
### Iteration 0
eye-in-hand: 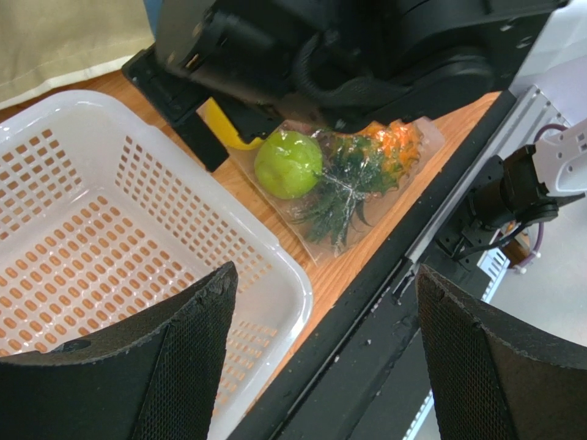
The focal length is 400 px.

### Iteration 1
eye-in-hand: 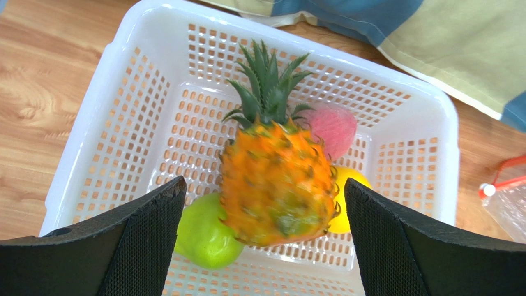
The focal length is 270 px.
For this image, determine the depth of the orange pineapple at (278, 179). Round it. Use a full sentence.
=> From the lens, the orange pineapple at (278, 179) is about 20 cm away.
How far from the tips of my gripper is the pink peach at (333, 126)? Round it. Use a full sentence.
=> The gap from the gripper tips to the pink peach at (333, 126) is around 17 cm.
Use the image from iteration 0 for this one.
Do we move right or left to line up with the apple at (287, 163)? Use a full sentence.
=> The lateral correction needed for the apple at (287, 163) is to the left.
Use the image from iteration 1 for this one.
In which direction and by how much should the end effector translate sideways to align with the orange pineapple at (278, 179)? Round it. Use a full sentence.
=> The left/right gap between the gripper fingers and the orange pineapple at (278, 179) measures 1 cm right.
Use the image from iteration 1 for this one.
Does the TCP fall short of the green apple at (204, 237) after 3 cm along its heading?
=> no
